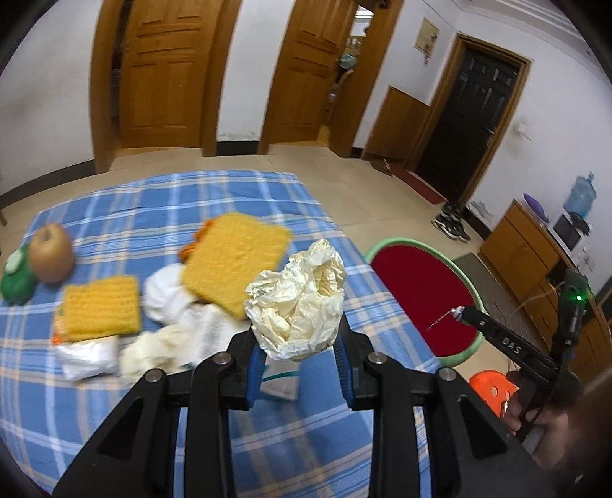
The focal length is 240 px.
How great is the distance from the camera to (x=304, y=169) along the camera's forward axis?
1791 mm

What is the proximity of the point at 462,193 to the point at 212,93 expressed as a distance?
257.6 centimetres

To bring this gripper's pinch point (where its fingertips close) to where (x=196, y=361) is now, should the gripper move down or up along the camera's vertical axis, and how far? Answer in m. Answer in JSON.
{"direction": "down", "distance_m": 0.032}

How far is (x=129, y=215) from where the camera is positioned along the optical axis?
0.27 meters

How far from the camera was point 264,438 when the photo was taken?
0.14m

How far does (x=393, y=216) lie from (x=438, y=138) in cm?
159.6

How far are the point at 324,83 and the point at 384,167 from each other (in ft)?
3.54

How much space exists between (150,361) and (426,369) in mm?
264

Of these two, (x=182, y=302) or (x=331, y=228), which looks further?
(x=331, y=228)

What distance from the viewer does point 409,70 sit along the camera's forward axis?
5.432ft

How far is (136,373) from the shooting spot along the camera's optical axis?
4.31 inches

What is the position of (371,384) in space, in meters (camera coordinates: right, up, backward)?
(0.022, -0.042, -0.065)

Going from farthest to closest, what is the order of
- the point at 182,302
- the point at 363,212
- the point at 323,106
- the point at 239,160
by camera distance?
the point at 323,106 → the point at 239,160 → the point at 363,212 → the point at 182,302

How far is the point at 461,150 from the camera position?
2008 mm

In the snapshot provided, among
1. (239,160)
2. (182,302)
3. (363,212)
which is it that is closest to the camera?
(182,302)

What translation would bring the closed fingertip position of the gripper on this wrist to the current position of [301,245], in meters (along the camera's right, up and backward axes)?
(-0.002, 0.045, -0.179)

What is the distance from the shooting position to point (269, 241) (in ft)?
0.56

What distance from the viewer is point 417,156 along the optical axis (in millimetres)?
2515

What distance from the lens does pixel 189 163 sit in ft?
4.87

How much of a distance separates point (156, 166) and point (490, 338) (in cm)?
187.6

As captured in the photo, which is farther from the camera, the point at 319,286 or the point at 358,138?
the point at 358,138

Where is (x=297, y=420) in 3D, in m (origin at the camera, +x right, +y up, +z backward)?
(-0.005, -0.137, -0.158)

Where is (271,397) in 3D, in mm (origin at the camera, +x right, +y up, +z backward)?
(-27, -119, -168)

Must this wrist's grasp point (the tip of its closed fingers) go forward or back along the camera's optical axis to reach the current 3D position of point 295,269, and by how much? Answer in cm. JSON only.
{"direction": "back", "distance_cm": 2.8}

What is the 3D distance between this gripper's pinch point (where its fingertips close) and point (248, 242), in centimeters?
7.6

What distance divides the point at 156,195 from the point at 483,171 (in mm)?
2619

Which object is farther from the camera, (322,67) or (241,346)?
(322,67)
